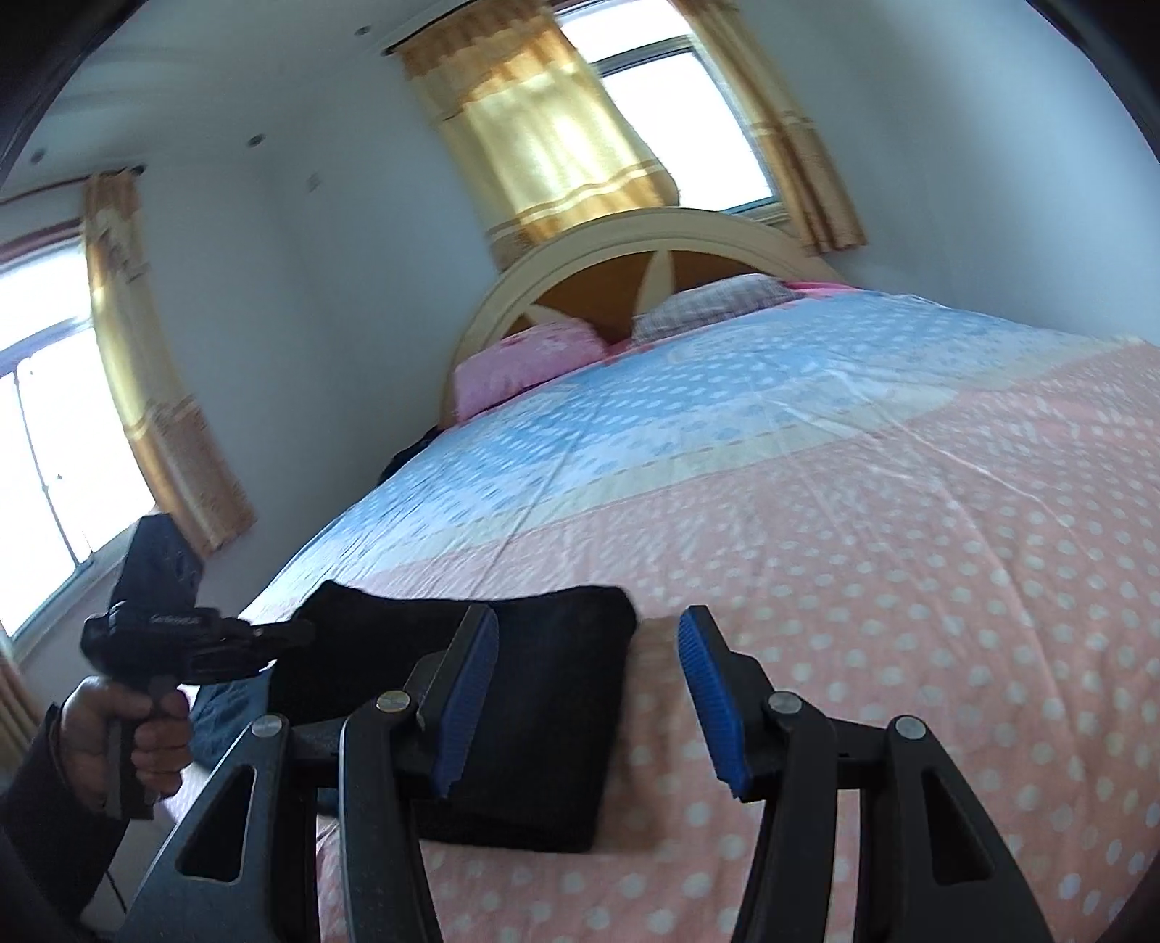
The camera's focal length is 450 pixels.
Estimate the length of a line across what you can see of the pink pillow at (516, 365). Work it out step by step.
Actual size ≈ 57.5 cm
Edges: (454, 393), (595, 330)
Apparent size = √((595 - 454)² + (393 - 330)²) = 154 px
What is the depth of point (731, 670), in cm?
8.8
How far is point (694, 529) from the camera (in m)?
0.338
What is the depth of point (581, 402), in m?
1.011
